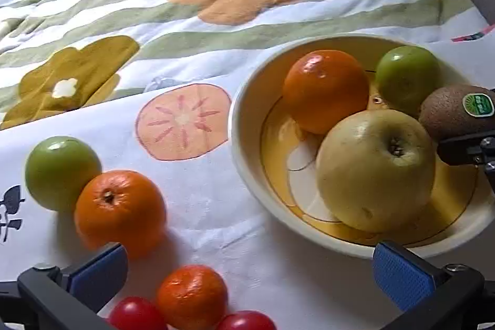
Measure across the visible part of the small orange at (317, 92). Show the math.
Actual span ~ 6.0 cm
Edges: (288, 111), (361, 65)
Span in pixels = sqrt((361 - 288)**2 + (111 - 65)**2) = 86 px
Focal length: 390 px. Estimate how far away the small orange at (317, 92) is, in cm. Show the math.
Distance = focal length * actual span / span in pixels = 390 * 6.0 / 86 = 27.2 cm
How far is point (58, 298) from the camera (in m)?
0.080
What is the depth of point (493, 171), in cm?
16.5
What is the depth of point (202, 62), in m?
0.639
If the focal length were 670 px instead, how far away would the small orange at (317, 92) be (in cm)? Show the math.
Distance = focal length * actual span / span in pixels = 670 * 6.0 / 86 = 46.7 cm
